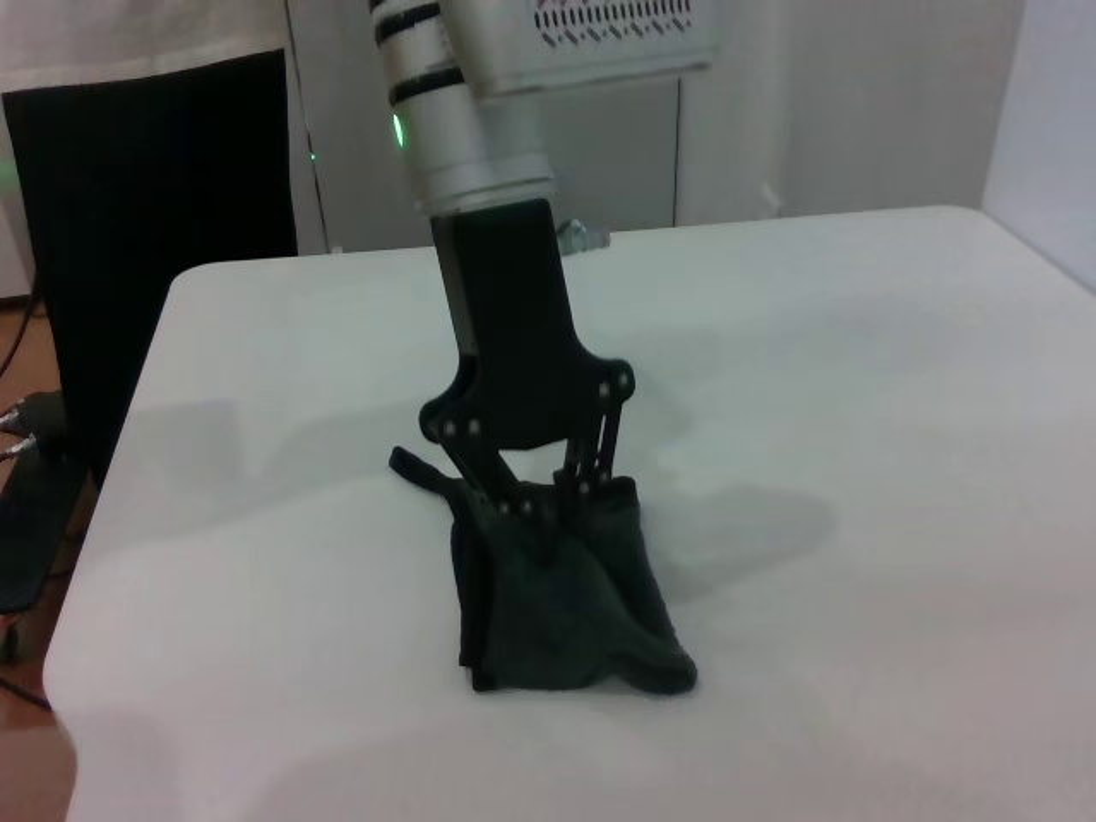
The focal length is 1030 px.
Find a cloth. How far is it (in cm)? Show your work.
Position in the image: (560, 600)
Endpoints: (460, 597), (642, 536)
Size in the image = sqrt((642 - 460)^2 + (597 - 536)^2) = 192 px
Real size: about 8.2 cm
Depth = focal length * real size / size in the image = 1030 * 8.2 / 192 = 44.0 cm
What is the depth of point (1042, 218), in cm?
70.7
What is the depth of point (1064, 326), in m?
0.630
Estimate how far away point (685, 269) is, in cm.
69.7
